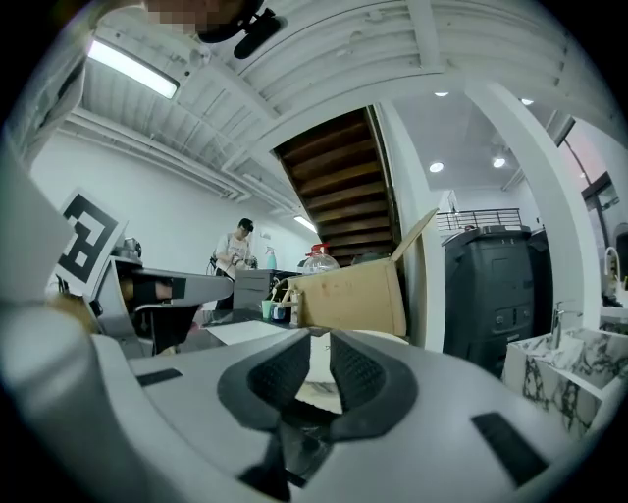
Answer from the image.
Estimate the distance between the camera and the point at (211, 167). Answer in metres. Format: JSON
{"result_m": 1.88}
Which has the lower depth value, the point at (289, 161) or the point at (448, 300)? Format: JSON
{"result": "point at (448, 300)"}
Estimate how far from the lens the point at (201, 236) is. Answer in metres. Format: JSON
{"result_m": 1.98}
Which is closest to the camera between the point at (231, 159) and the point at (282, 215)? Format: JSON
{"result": "point at (231, 159)"}
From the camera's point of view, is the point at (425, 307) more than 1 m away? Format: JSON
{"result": false}
